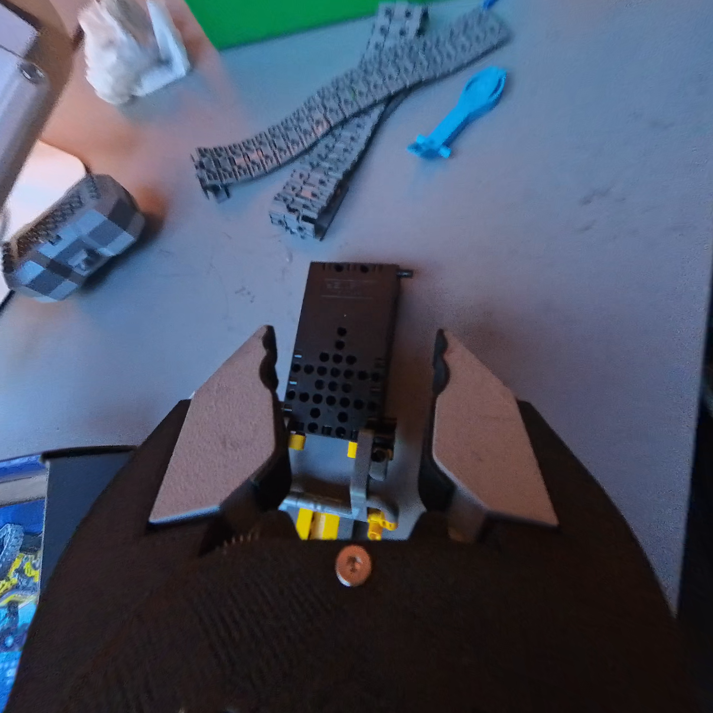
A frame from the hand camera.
Prompt: Report the depth value at the surface at (587, 296).
Options: 5 cm | 9 cm | 2 cm | 18 cm
Response: 18 cm

Prompt: How much distance separates the camera from the surface at (163, 52)?
Options: 67 cm | 103 cm | 28 cm | 43 cm
Response: 28 cm

Prompt: hey which is further back, the surface at (433, 197) or the surface at (89, 120)
Options: the surface at (433, 197) | the surface at (89, 120)
Response: the surface at (89, 120)

Prompt: I'd like the distance from the camera to the surface at (443, 49).
Options: 12 cm | 4 cm | 7 cm | 22 cm
Response: 22 cm

Prompt: Along the viewing direction, how far away is the surface at (88, 139)?
Options: 29 cm | 51 cm
Response: 29 cm

Prompt: What is the true 3D distance from the surface at (163, 52) to the surface at (443, 49)?
Options: 26 cm | 47 cm | 86 cm
Response: 26 cm

